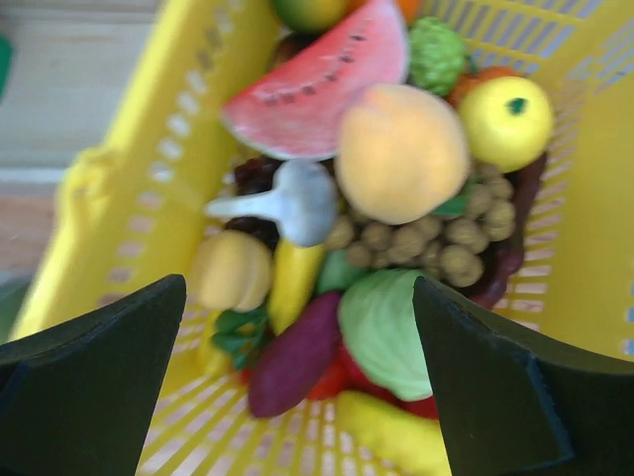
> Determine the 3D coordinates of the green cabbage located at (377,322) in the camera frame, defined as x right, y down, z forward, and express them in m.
(0.042, 0.058, 0.256)
